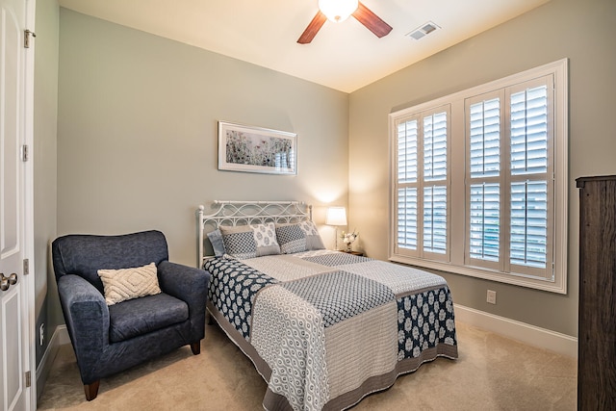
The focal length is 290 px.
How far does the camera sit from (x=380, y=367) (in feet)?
6.10

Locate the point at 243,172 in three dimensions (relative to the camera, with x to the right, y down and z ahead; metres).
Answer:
(-0.81, -0.41, 3.59)

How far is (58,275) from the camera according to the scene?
2217 mm

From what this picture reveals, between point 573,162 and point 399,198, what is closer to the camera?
point 573,162

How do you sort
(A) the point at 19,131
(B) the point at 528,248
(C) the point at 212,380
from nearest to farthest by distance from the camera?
(A) the point at 19,131 < (C) the point at 212,380 < (B) the point at 528,248

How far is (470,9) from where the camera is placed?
256 cm

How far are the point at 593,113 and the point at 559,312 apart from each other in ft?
5.43

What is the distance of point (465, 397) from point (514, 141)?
220cm

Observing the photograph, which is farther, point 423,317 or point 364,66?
point 364,66

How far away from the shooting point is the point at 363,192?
434 cm

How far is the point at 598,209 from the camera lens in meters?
1.06

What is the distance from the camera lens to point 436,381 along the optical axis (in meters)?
2.03

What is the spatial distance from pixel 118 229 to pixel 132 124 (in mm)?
1057

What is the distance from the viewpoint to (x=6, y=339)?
1.33m

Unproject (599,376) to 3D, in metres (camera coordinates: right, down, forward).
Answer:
(1.07, 0.63, 1.06)

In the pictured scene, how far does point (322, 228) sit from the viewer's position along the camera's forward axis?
4309 mm

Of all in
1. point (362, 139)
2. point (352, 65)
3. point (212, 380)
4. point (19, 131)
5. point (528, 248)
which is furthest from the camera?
point (362, 139)

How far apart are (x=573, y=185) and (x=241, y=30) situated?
10.9 ft

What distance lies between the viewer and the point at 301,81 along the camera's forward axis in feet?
13.4

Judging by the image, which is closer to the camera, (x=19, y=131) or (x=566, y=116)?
(x=19, y=131)

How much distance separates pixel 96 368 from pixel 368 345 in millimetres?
1731

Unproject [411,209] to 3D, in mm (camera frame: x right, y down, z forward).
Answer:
(1301, 48, 3621)

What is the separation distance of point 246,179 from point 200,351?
6.45 feet
